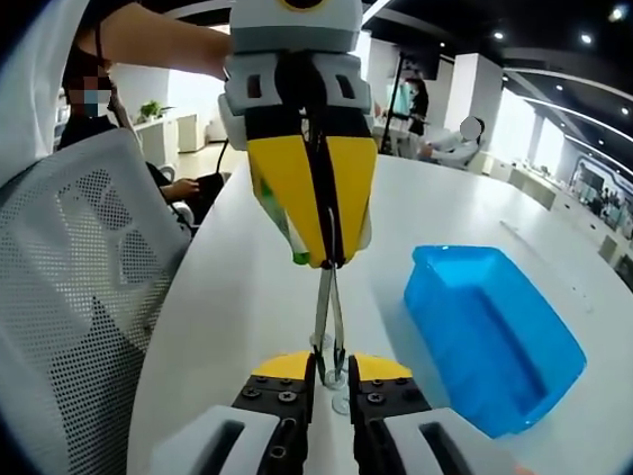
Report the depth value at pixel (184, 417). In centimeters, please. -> 9.9
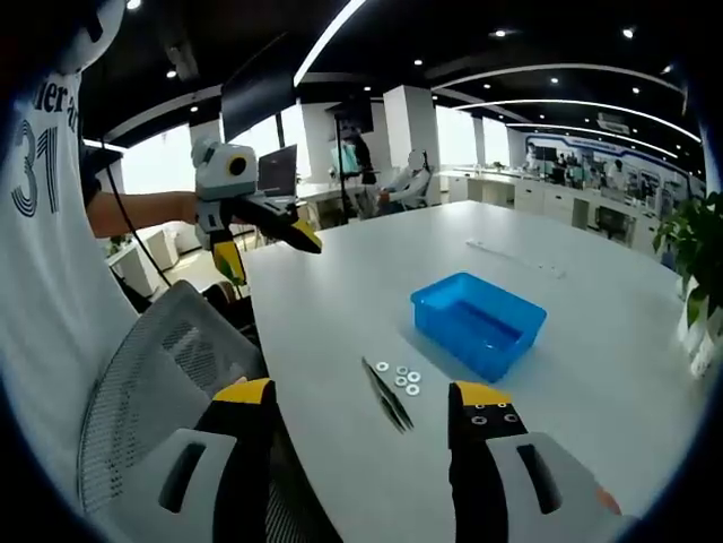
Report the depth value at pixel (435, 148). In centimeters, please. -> 401.0
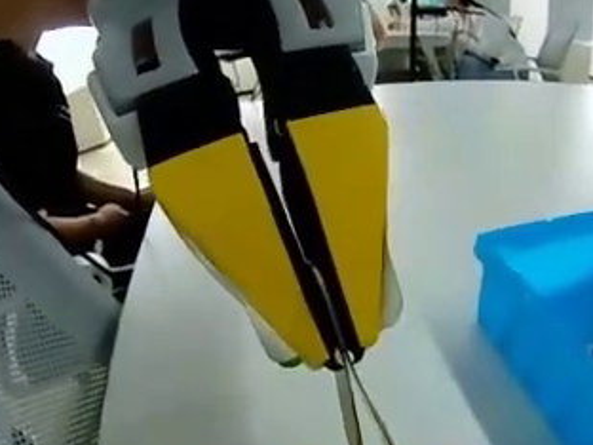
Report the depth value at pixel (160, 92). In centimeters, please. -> 8.7
